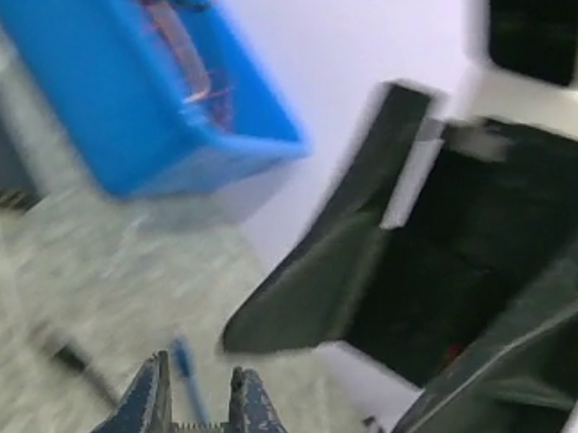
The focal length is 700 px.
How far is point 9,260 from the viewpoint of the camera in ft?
1.531

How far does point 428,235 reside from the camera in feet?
0.862

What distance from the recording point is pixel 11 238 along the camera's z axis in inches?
18.97

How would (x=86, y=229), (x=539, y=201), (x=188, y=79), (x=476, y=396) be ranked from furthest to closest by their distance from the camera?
(x=188, y=79)
(x=86, y=229)
(x=539, y=201)
(x=476, y=396)

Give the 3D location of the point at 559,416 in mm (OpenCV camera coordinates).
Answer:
(86, 64, 222)

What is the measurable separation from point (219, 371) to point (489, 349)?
448 mm

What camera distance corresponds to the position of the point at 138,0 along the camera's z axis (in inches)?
30.69

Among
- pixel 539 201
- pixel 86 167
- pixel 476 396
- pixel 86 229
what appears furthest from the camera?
pixel 86 167

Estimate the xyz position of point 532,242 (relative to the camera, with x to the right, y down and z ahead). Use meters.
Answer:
(0.082, 0.009, 0.242)

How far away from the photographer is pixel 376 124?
0.255 m

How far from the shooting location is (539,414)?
0.224 m

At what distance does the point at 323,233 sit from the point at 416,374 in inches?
2.59

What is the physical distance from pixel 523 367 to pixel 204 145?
0.400 m

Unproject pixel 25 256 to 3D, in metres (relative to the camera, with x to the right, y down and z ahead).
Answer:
(-0.186, 0.028, 0.484)

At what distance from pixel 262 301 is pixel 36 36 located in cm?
49.7

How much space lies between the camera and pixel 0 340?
413 mm

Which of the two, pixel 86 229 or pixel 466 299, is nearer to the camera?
pixel 466 299

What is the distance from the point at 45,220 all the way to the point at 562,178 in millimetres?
400

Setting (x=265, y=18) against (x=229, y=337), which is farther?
(x=265, y=18)

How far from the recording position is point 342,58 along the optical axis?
83.9 centimetres

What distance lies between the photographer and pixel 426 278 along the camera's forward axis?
10.09 inches

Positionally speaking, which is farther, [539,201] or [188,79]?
[188,79]

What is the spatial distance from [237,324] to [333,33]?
26.75 inches
